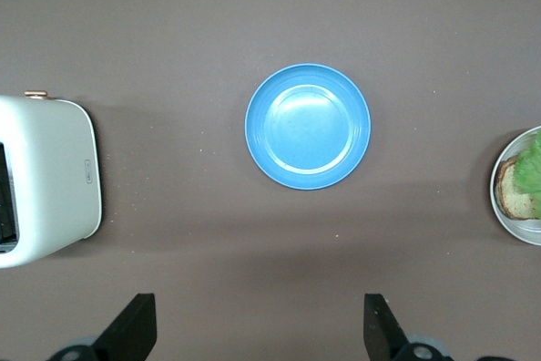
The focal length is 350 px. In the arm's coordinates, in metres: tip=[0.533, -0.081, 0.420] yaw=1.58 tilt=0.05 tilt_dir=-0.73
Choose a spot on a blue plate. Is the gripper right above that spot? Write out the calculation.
Blue plate: pixel (308, 124)
Spot straight below the gripper: (286, 172)
Error right in the picture ≈ 0.037 m
Error up in the picture ≈ 0.078 m
Picture right, in the arm's axes = (cos(yaw), sin(yaw)) = (cos(1.58), sin(1.58)) = (-0.009, 1.000)
Picture up, in the arm's axes = (-sin(yaw), cos(yaw)) = (-1.000, -0.009)
Move = error right × picture right + error up × picture up = 0.037 × (-0.009, 1.000) + 0.078 × (-1.000, -0.009) = (-0.078, 0.036) m
New position = tip + move = (0.533, -0.081) + (-0.078, 0.036) = (0.455, -0.045) m
Length of the move = √((-0.078)² + 0.036²) = 0.086 m
Lined up (within 0.02 m)? 0.086 ≥ 0.02, so no
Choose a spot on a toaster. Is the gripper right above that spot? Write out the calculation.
Toaster: pixel (46, 200)
Spot straight below the gripper: (286, 172)
Error right in the picture ≈ -0.309 m
Error up in the picture ≈ -0.013 m
Picture right, in the arm's axes = (cos(yaw), sin(yaw)) = (cos(1.58), sin(1.58)) = (-0.009, 1.000)
Picture up, in the arm's axes = (-sin(yaw), cos(yaw)) = (-1.000, -0.009)
Move = error right × picture right + error up × picture up = -0.309 × (-0.009, 1.000) + (-0.013) × (-1.000, -0.009) = (0.016, -0.309) m
New position = tip + move = (0.533, -0.081) + (0.016, -0.309) = (0.549, -0.390) m
Length of the move = √(0.016² + (-0.309)²) = 0.309 m
Lined up (within 0.02 m)? 0.309 ≥ 0.02, so no
